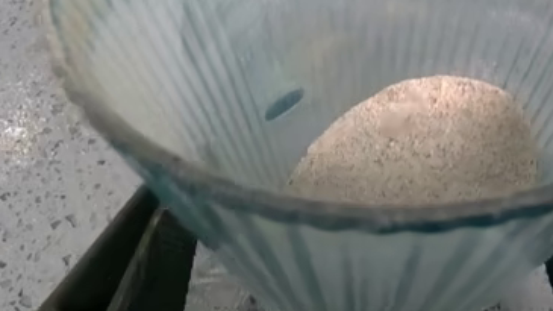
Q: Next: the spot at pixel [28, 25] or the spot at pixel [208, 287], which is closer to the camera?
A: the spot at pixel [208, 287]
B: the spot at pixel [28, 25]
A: A
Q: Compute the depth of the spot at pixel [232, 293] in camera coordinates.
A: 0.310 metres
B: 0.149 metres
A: B
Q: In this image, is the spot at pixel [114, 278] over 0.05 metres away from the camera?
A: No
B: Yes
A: B
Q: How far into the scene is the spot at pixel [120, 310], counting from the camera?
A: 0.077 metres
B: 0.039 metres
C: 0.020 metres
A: A
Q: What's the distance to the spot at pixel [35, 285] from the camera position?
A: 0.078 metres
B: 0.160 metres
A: B
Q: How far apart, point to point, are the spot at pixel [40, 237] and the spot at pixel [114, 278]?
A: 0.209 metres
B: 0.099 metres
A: B
